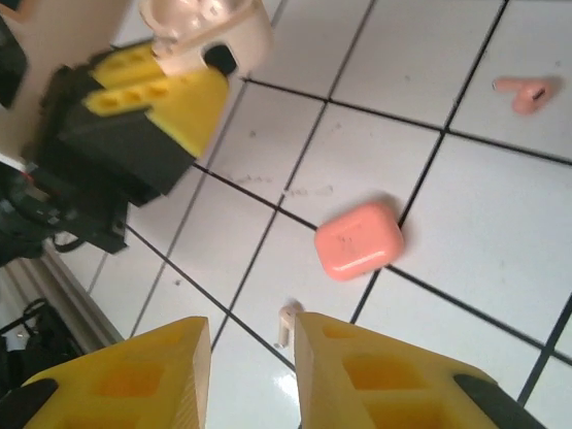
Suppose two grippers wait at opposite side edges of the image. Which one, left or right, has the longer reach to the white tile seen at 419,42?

left

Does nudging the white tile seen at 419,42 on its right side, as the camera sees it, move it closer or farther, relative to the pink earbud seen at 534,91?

farther

